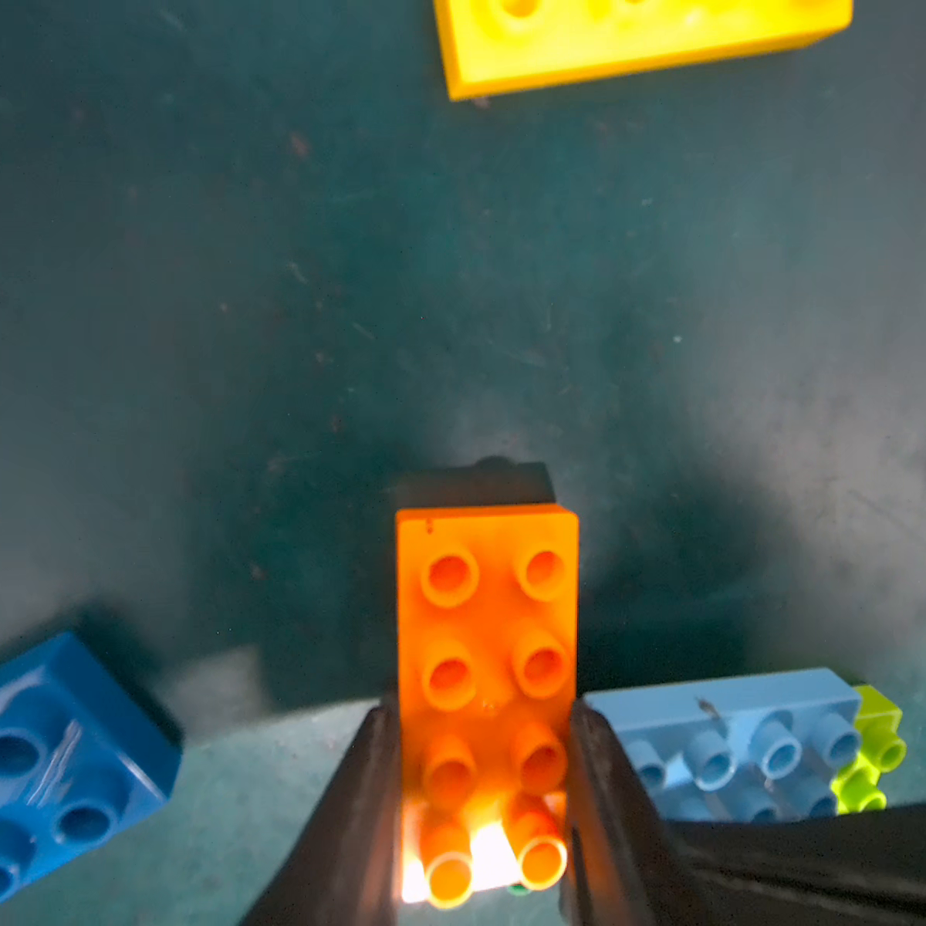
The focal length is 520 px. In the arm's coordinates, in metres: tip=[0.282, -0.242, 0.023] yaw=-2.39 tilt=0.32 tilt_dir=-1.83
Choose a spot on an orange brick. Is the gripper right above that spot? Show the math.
Orange brick: pixel (488, 564)
Going straight down, the gripper lands at: (491, 746)
Gap right in the picture ≈ 0.000 m
Gap up in the picture ≈ 0.034 m
Picture right, in the arm's axes = (cos(yaw), sin(yaw)) = (cos(-2.39), sin(-2.39)) = (-0.731, -0.683)
Picture up, in the arm's axes = (-sin(yaw), cos(yaw)) = (0.683, -0.731)
Move = gap right * picture right + gap up * picture up = 0.000 * (-0.731, -0.683) + 0.034 * (0.683, -0.731) = (0.023, -0.025) m
Target = tip + move = (0.282, -0.242) + (0.023, -0.025) = (0.305, -0.267) m
Distance to move = sqrt(0.023^2 + (-0.025)^2) = 0.034 m
Lined up (within 0.02 m)? 0.034 >= 0.02, so no
